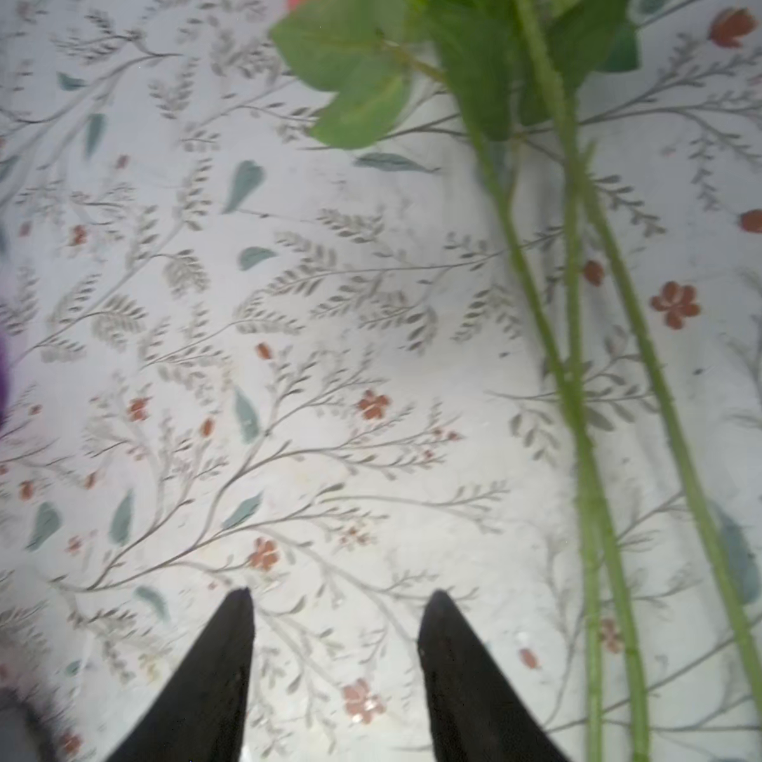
Which direction and how far sideways to align the fingertips with the stem @ column 578, row 183? Report lengths in cm. Leave out the unit. Use signs: + is left. -> -10.3
Self-check: in my camera frame, up or down to aim at the stem @ column 578, row 183? -> up
How far in front of the tool tip does the stem @ column 578, row 183 sit along the tool axis, ignoring sideways offset? Report lengths in cm. Leave out the unit. -> 13.0
